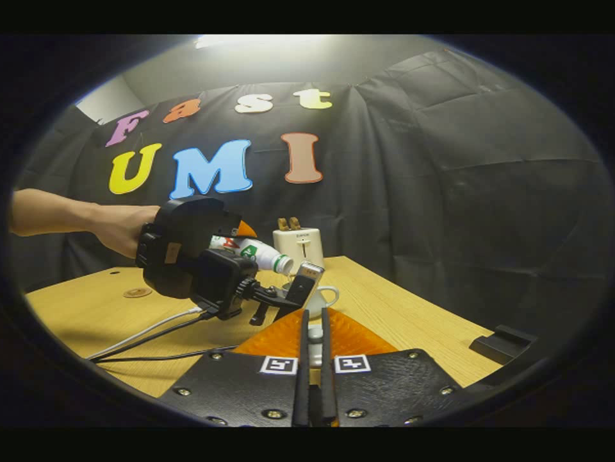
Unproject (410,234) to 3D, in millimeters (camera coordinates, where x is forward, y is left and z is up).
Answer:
(688, -407, -8)

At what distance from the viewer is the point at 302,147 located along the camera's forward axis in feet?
2.504

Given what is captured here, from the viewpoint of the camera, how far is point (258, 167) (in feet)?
2.405

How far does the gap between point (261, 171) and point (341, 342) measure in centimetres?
76.2

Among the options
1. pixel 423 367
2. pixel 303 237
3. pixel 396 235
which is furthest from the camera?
pixel 396 235

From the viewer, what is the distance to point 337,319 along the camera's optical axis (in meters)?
0.116

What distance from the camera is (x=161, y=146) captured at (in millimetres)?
645

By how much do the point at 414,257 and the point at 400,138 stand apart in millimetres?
575

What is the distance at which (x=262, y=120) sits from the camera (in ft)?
2.391

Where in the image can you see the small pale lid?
(316, 335)

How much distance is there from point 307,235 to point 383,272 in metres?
0.458

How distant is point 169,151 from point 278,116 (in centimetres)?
55.9

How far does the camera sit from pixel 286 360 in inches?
2.48

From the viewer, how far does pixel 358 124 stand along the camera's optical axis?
2.531ft

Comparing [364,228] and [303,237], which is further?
[364,228]

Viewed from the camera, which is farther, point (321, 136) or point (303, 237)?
point (321, 136)

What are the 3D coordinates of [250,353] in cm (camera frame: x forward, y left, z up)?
(7.3, 2.8, -6.7)

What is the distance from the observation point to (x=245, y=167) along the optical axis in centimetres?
72.4
